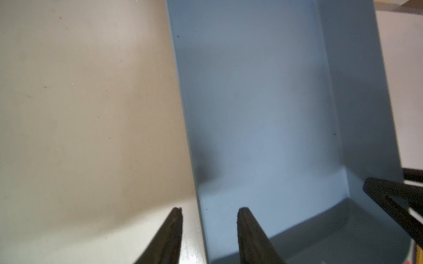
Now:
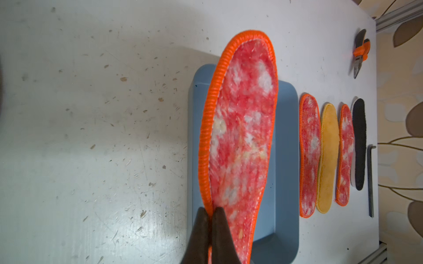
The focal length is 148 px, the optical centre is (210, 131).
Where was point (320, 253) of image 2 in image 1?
out of view
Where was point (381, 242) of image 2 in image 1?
out of view
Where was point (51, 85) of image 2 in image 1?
out of view
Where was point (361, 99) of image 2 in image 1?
out of view
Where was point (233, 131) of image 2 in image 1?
moved
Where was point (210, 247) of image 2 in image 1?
on the gripper
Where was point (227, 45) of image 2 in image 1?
moved
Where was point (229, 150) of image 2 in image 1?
moved
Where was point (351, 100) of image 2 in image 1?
out of view
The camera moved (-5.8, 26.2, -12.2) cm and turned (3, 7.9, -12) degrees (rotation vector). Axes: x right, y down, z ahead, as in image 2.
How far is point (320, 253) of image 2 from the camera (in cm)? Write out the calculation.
Match in image 1: out of view, so can't triangulate
Depth ~ 33.2 cm
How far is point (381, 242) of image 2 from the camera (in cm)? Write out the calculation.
Match in image 1: out of view, so can't triangulate
Depth ~ 50.2 cm
